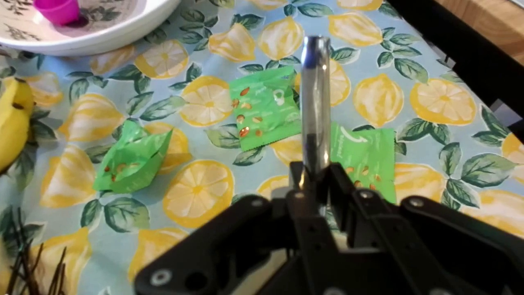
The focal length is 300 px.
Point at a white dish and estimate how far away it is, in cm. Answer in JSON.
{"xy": [111, 42], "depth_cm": 39.2}
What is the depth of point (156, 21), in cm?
41.4
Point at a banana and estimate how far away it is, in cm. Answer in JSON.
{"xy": [14, 123], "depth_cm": 32.6}
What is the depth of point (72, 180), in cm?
33.2
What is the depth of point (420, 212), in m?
0.114
